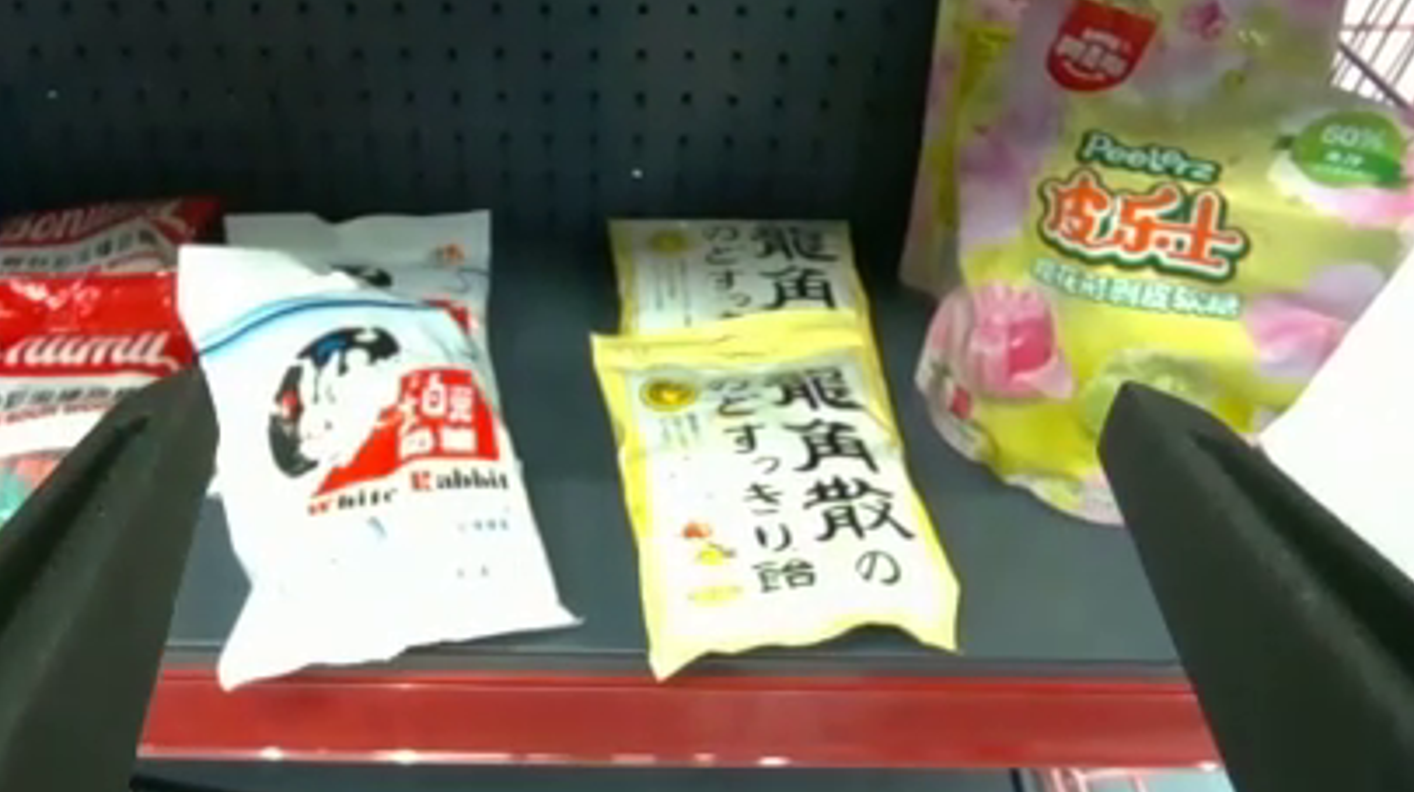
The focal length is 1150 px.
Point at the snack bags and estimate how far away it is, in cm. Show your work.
Position in the image: (776, 483)
Endpoints: (634, 521), (905, 470)
Span in the image = √((905 - 634)² + (521 - 470)²) = 276 px
True span ≈ 12.1 cm
Distance from the camera = focal length · true span / span in the image = 1150 · 12.1 / 276 = 50.4 cm
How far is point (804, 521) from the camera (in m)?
0.476
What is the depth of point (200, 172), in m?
0.624
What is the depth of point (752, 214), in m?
0.635
